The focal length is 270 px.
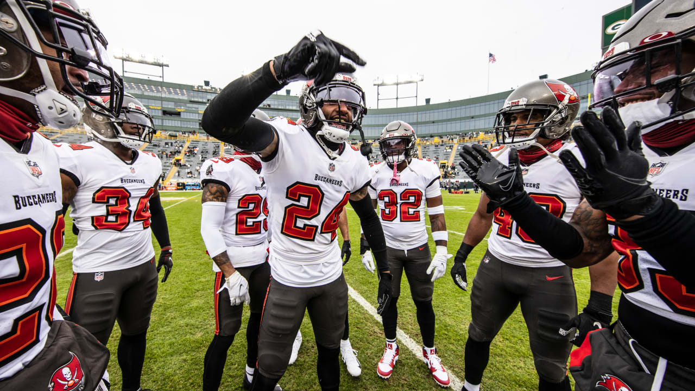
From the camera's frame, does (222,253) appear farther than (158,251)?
No

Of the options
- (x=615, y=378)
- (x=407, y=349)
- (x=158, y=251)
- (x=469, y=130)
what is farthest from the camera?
(x=469, y=130)

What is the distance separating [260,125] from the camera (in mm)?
1687

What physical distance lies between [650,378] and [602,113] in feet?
3.73

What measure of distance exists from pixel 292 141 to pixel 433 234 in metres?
2.50

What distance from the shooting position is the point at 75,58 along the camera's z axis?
126 cm

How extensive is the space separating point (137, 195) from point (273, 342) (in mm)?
2081

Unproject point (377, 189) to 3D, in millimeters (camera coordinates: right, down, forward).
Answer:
(433, -83, 3879)

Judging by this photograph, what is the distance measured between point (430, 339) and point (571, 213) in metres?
2.02

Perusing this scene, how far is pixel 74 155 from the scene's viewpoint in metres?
2.39

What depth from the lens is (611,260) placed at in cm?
223

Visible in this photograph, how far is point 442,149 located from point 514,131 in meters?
53.0

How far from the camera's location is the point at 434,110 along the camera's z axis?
61.0m

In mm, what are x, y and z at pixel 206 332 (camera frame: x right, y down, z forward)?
(-2016, 1954, 3797)

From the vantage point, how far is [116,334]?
371cm

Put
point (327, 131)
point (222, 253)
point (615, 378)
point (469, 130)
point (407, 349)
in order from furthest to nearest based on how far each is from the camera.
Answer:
1. point (469, 130)
2. point (407, 349)
3. point (222, 253)
4. point (327, 131)
5. point (615, 378)

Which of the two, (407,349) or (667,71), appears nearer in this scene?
(667,71)

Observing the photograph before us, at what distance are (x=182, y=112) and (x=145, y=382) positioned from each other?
6666 centimetres

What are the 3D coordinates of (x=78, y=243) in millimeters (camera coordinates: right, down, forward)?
(-2565, 453, 2529)

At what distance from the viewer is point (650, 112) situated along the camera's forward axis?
1229mm

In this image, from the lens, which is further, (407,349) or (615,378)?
(407,349)

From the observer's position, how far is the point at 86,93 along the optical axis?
5.18ft

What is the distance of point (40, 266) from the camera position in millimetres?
1190
